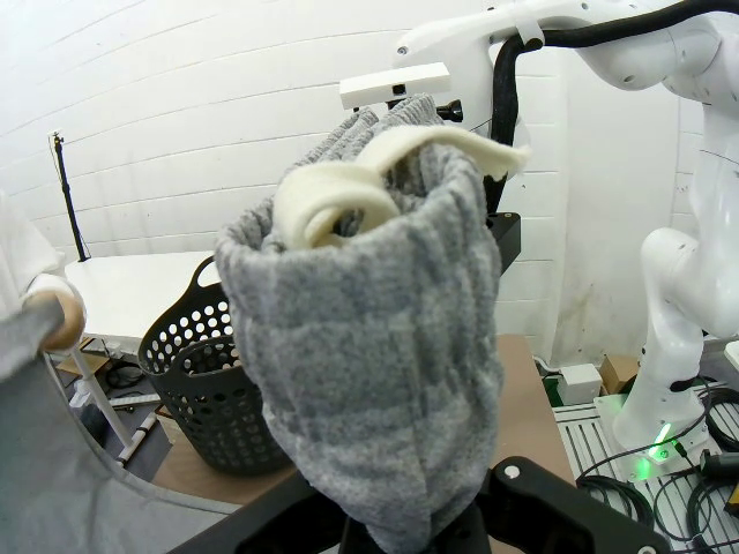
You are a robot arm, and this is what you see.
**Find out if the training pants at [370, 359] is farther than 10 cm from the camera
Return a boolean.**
false

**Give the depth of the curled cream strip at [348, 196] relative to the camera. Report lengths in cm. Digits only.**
6.6

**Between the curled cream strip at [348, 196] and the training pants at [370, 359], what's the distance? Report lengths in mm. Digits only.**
26

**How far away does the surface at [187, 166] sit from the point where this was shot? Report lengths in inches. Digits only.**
63.5

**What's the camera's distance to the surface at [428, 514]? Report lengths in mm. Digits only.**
74

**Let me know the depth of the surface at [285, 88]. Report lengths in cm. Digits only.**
148.0

